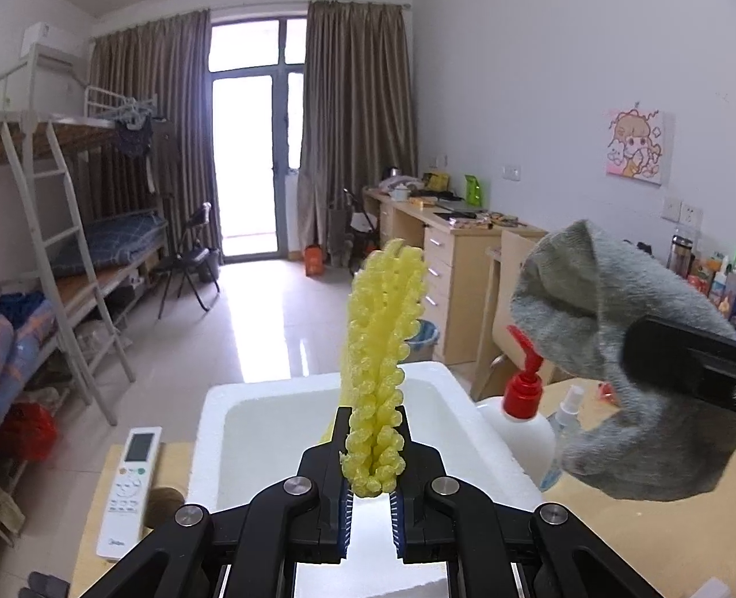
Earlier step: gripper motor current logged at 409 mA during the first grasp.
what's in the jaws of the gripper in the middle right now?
a yellow, bumpy, spongy-looking item
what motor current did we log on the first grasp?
It was logged at 409 mA.
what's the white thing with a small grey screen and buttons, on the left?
a remote control
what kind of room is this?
a dorm room
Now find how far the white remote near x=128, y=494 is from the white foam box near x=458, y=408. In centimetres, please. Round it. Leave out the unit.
33
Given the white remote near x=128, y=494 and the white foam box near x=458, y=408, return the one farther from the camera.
white remote
